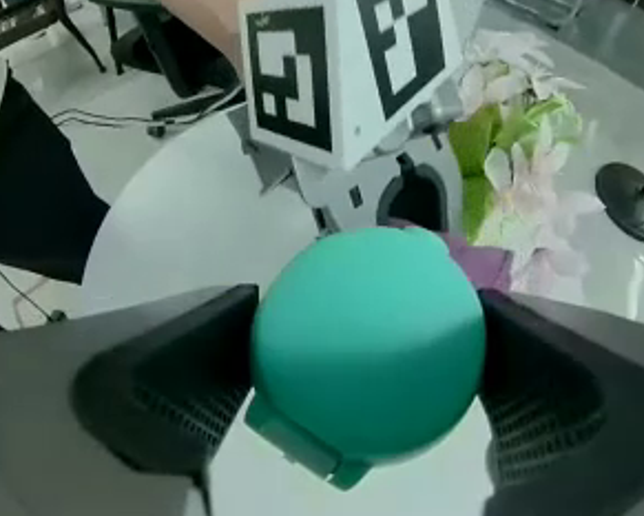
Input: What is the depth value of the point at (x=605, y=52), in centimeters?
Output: 119.7 centimeters
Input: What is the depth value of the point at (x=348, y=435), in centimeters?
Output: 9.2 centimeters
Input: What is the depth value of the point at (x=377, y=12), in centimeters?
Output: 9.0 centimeters
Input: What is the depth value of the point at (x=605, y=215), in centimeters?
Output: 112.5 centimeters
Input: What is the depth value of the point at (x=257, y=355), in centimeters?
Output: 9.0 centimeters
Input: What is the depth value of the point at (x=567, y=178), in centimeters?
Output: 120.7 centimeters
